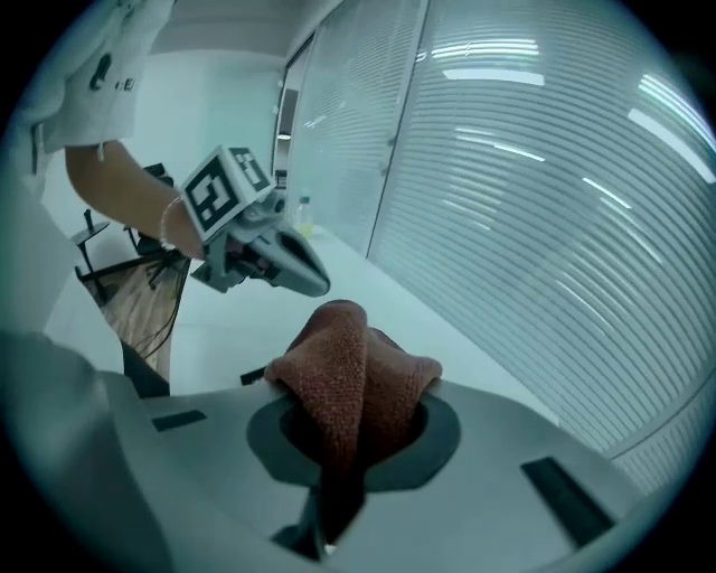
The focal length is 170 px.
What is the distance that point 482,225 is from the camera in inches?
16.08

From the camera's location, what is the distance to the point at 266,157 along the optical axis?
1.97 m

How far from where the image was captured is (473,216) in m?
0.42
